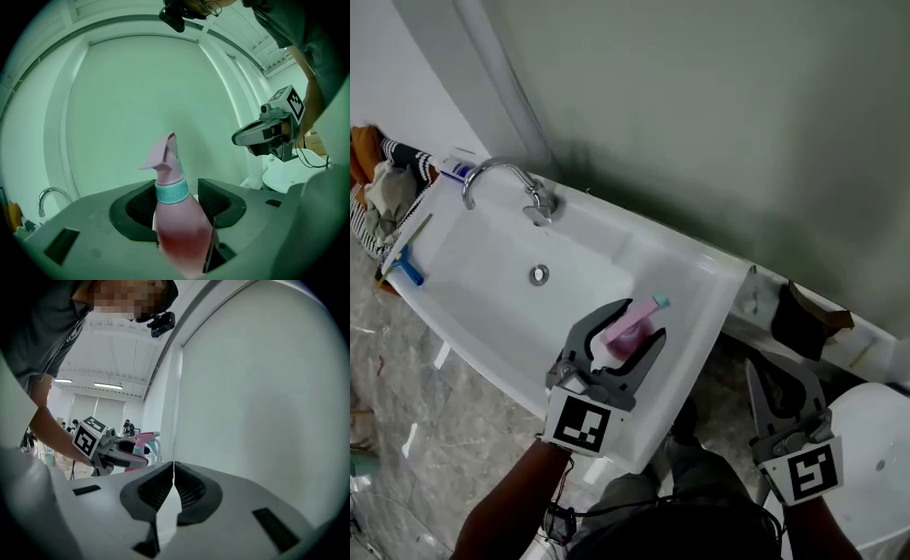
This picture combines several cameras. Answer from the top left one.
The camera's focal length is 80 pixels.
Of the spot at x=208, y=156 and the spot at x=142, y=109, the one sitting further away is the spot at x=208, y=156.
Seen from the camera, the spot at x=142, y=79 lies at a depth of 50.9cm.
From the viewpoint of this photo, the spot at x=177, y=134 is 53.3cm away.
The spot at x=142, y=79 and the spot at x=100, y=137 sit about 49.4cm from each other.
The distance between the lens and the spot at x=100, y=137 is 39.1cm.
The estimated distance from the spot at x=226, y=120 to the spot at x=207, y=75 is 51.1cm.
